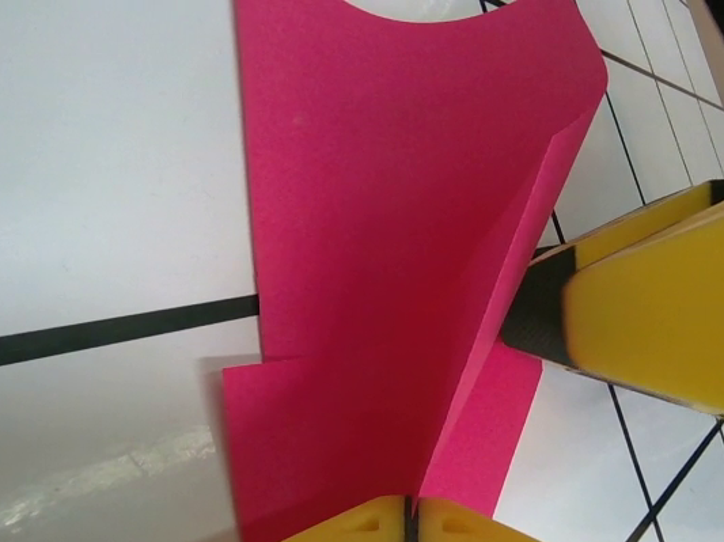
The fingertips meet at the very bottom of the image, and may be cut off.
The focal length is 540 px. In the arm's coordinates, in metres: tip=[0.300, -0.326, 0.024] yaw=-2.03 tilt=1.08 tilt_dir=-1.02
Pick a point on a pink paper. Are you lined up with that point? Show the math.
Pink paper: at (410, 148)
Spot straight below the gripper: (356, 526)
Gap right in the picture ~ 0.006 m
Gap up in the picture ~ 0.089 m
Picture right, in the arm's axes = (cos(yaw), sin(yaw)) = (cos(-2.03), sin(-2.03)) = (-0.443, -0.896)
Picture up, in the arm's axes = (-sin(yaw), cos(yaw)) = (0.896, -0.443)
Move = gap right * picture right + gap up * picture up = 0.006 * (-0.443, -0.896) + 0.089 * (0.896, -0.443) = (0.077, -0.045) m
Target = tip + move = (0.300, -0.326) + (0.077, -0.045) = (0.377, -0.371) m
Distance to move = sqrt(0.077**2 + (-0.045)**2) = 0.089 m
Lined up (within 0.02 m)? 0.089 >= 0.02, so no
